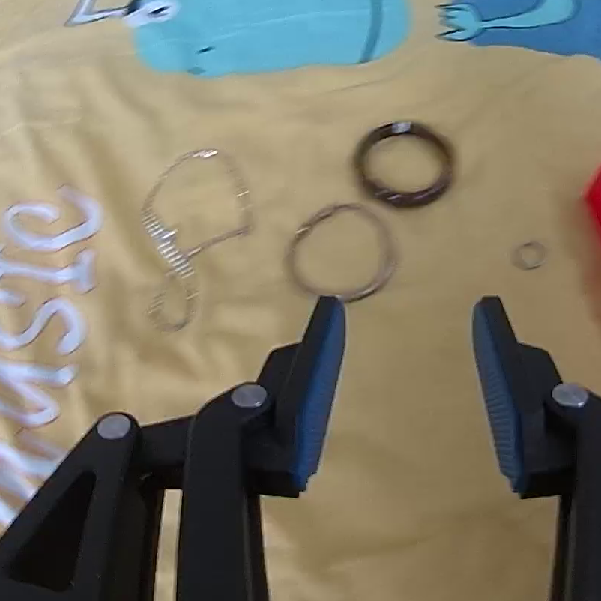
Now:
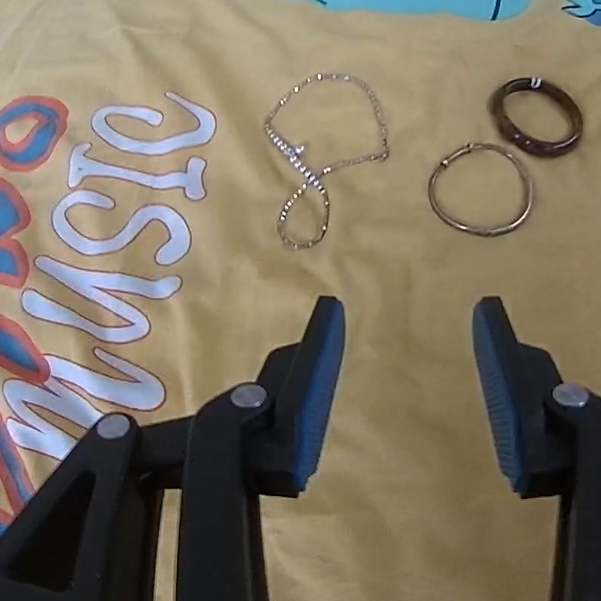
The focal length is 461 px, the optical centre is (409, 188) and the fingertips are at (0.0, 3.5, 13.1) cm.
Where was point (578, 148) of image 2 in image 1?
[448, 193]
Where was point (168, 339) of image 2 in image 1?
[71, 421]
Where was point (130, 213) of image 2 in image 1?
[37, 307]
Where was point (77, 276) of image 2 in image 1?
[1, 367]
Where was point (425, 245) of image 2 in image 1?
[282, 320]
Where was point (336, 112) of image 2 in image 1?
[203, 190]
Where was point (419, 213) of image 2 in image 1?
[278, 287]
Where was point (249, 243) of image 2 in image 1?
[129, 330]
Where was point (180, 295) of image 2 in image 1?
[77, 382]
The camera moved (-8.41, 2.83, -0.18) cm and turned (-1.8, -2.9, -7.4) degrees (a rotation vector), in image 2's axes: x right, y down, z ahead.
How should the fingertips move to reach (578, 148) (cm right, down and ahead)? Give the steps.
Match in image 1: (448, 193)
Lens distortion: too large to triangulate
Estimated depth: about 33.6 cm
Right of the camera: about 12.9 cm
Down from the camera: about -3.1 cm
From the fingertips = (right, down, depth) - fingertips = (12.9, -3.1, 33.6) - (0.0, 3.5, 13.1) = (12.9, -6.6, 20.5) cm
Is that point where the fingertips would close? no
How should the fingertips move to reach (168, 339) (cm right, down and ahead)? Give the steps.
Match in image 1: (71, 421)
Lens distortion: too large to triangulate
Estimated depth: about 22.1 cm
Right of the camera: about -13.4 cm
Down from the camera: about 8.4 cm
From the fingertips = (right, down, depth) - fingertips = (-13.4, 8.4, 22.1) - (0.0, 3.5, 13.1) = (-13.4, 4.9, 9.0) cm
Is that point where the fingertips would close? no
